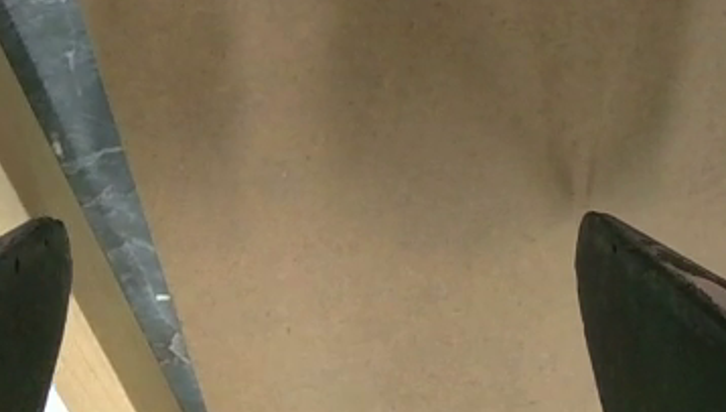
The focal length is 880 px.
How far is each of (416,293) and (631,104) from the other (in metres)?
0.057

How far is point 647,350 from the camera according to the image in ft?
0.383

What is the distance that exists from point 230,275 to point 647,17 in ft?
0.304

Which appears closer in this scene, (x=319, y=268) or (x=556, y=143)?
(x=556, y=143)

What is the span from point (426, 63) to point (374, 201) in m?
0.031

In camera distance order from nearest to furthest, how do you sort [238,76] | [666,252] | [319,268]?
1. [666,252]
2. [238,76]
3. [319,268]

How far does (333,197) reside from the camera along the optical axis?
6.33 inches

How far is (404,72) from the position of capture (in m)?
0.142

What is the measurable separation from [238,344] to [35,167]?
5.9 centimetres

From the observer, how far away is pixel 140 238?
0.562 ft

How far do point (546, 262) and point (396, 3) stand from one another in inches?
2.40

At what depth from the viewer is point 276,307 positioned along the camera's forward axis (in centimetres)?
18.1

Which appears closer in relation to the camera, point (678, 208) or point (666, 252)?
point (666, 252)

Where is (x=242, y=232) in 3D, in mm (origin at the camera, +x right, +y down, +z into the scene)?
(-23, 5, 168)

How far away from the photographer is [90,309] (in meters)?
0.174

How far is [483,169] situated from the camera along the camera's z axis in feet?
0.505

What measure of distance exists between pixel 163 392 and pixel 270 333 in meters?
0.033

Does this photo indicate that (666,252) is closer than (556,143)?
Yes

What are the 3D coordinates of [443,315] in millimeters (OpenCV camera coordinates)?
(16, 21, 178)

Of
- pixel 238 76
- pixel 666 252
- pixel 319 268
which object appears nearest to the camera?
pixel 666 252

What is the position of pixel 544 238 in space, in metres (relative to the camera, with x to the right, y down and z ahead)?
(0.033, 0.006, 0.163)

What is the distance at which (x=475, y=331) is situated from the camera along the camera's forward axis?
0.594ft

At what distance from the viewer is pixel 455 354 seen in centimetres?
18.6
